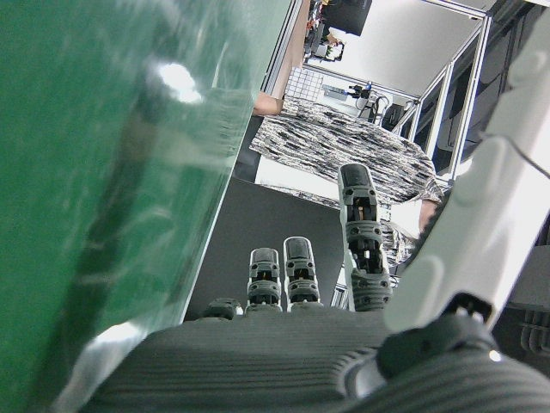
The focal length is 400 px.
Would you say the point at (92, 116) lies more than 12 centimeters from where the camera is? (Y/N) N.
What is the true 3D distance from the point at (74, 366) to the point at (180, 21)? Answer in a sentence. The point at (180, 21) lies at a distance from the point at (74, 366) of about 8.2 centimeters.
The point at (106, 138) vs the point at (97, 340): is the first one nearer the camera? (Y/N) Y.
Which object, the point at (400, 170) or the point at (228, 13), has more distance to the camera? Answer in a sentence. Of the point at (400, 170) and the point at (228, 13), the one farther from the camera is the point at (400, 170).
